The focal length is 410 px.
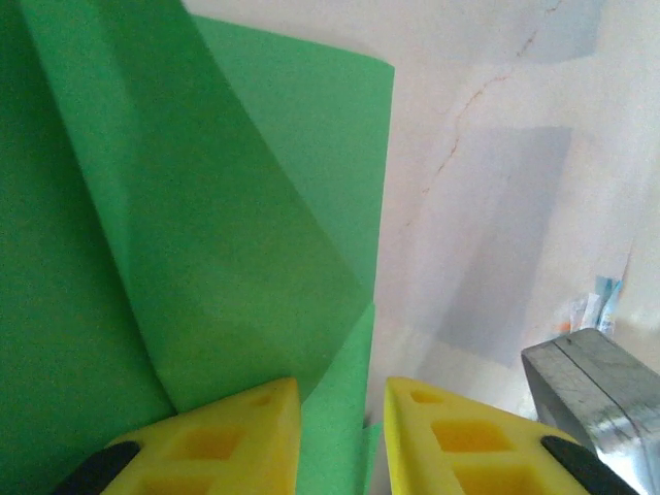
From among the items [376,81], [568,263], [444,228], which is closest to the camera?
[376,81]

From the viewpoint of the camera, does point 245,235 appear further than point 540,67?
No

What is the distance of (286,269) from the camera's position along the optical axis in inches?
3.34

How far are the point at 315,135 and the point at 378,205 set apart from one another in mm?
29

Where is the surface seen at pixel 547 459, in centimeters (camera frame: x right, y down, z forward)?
(3.1, 3.0, 5.7)

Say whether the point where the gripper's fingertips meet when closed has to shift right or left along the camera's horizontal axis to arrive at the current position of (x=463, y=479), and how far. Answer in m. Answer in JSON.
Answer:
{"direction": "right", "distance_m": 0.017}

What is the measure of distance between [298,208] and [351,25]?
0.040 meters

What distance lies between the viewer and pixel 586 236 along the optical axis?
0.310 metres

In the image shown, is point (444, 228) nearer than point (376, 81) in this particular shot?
No

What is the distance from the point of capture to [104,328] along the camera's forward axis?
0.061 m

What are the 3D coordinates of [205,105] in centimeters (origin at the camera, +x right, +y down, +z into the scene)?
(-2.0, -2.2, 6.4)

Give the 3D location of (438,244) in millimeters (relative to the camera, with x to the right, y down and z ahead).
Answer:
(36, -1, 135)

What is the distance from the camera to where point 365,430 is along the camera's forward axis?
126 millimetres

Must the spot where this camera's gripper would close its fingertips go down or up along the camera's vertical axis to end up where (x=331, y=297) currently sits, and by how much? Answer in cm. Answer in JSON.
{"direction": "up", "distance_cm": 2.3}

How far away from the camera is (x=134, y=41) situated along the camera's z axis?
0.055 m

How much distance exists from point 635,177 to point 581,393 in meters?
0.428

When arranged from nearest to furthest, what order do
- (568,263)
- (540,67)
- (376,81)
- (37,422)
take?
(37,422), (376,81), (540,67), (568,263)

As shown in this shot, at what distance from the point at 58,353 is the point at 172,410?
24 mm

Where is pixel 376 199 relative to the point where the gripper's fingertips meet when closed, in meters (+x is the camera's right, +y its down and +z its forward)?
(0.010, -0.047, 0.009)

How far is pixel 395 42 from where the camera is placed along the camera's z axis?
0.095 m

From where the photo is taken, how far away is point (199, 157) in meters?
0.066

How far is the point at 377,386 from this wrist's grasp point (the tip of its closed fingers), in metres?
0.037

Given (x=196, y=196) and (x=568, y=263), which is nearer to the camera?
(x=196, y=196)

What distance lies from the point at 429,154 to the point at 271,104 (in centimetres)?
6.0

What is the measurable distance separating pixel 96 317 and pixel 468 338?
0.501ft

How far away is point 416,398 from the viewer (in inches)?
3.15

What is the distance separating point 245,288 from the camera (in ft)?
0.257
